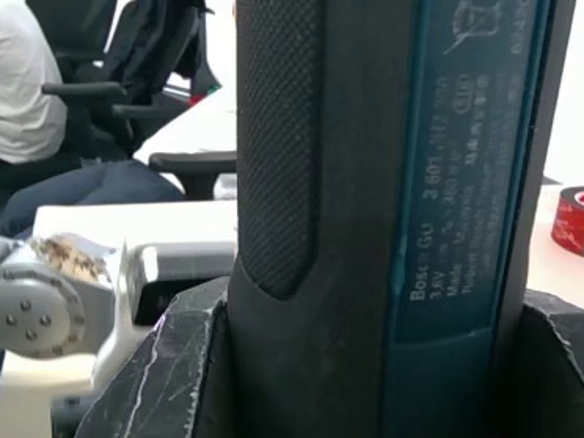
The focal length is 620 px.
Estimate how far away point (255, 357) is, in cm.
7.2
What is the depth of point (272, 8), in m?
0.059
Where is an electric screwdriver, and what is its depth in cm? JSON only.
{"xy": [405, 19], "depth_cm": 5.5}
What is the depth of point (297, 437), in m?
0.072
